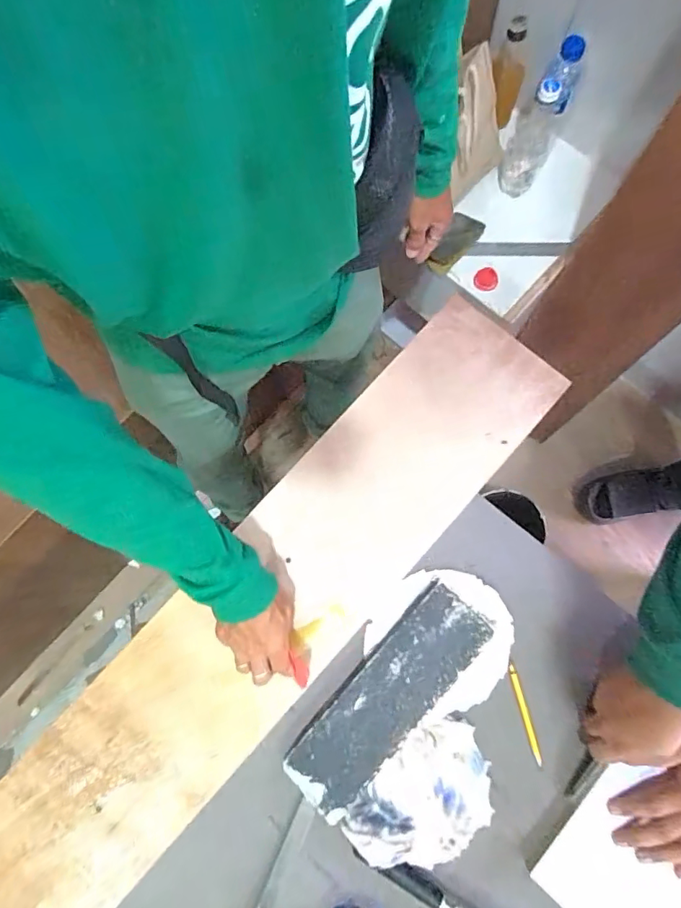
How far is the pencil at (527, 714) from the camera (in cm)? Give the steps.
Edge pixels: (509, 662), (541, 768)
Physical size parallel to the image plane ≈ 13.8 cm
Size in the image = √((541 − 509)² + (768 − 662)²) = 111 px
Focal length ≈ 490 px
Distance from the camera = focal length × physical size ÷ size in the image = 490 × 13.8 ÷ 111 = 60.9 cm
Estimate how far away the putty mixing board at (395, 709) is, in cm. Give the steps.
Edge pixels: (466, 604), (304, 796)
Physical size parallel to the image plane ≈ 31.1 cm
Size in the image = √((466 − 304)² + (796 − 604)²) = 251 px
Distance from the camera = focal length × physical size ÷ size in the image = 490 × 31.1 ÷ 251 = 60.7 cm
